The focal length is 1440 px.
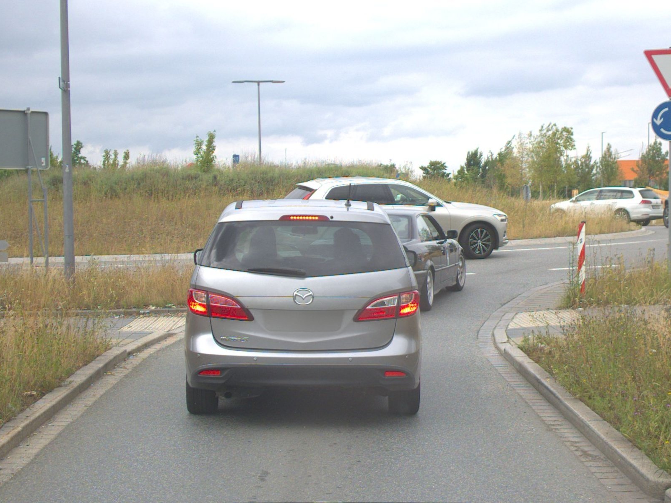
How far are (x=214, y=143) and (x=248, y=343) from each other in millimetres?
31995

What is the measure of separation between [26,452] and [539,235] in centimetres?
2601

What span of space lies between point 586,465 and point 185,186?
29.9m

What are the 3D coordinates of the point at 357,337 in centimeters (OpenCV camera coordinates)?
(15, 59, 994)

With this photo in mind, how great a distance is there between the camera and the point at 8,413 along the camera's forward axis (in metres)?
9.59

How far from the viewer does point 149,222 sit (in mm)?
34617

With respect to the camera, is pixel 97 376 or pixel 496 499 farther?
pixel 97 376

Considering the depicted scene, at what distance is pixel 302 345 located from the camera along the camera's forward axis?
9.88 metres

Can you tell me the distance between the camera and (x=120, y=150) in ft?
146

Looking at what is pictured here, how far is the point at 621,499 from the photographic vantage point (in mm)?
7938

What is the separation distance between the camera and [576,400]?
36.1 feet

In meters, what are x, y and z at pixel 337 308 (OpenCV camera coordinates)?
(0.02, 0.39, 9.86)

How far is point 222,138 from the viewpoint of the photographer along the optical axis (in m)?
41.1

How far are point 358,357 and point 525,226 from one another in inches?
996

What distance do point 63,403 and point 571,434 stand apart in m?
3.79

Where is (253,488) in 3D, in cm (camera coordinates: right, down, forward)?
(-47, 133, 813)

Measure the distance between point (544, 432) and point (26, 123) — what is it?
13.6 m

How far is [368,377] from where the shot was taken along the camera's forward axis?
9811 millimetres

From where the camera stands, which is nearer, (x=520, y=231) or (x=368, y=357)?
(x=368, y=357)

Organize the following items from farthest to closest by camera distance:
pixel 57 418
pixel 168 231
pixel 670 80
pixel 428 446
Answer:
pixel 168 231 → pixel 670 80 → pixel 57 418 → pixel 428 446

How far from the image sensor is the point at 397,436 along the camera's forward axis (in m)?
9.98

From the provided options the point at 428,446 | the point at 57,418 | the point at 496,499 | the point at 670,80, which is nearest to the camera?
the point at 496,499

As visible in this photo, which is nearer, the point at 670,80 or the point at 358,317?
the point at 358,317
